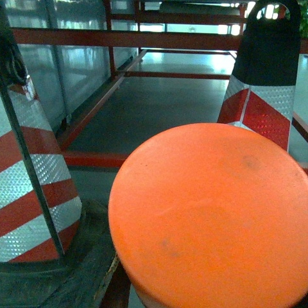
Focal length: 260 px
Input: Determine whether the surface at (37, 296) is positioned farther from the camera than the surface at (262, 80).
Output: Yes
Input: Can you tell how far the surface at (270, 114) is from the camera (cm)? Reply in plain English.
Output: Approximately 52.4 cm.
Input: nearer the camera? the surface at (29, 247) or the surface at (278, 25)
Reply in plain English.
Output: It looks like the surface at (278, 25) is nearer.
Input: What depth does the camera see the surface at (291, 186) at (cm)? Reply in plain English.
Output: I'd estimate 6.1 cm.
Input: how far away is the surface at (154, 199) from the camera in this shot
Report lengths in cm. Reply in plain English.
Output: 6.2 cm.
Input: Estimate the true distance between the surface at (270, 114) and the surface at (29, 247). Report lengths in cm. Reply in plain English.
Output: Straight line: 61.6 cm.
